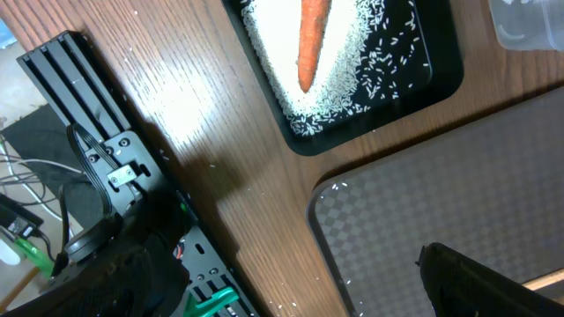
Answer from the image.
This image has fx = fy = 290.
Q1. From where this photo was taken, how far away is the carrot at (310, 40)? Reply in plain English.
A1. Close to 0.27 meters.

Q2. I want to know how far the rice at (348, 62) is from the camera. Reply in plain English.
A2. 0.30 meters or so.

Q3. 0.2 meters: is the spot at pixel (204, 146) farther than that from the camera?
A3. yes

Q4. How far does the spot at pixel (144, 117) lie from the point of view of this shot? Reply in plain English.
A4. Its depth is about 0.31 meters.

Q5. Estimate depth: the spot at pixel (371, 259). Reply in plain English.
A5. The spot at pixel (371, 259) sits about 0.39 meters away.

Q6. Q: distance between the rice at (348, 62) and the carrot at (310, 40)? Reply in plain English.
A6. Looks like 0.05 meters.

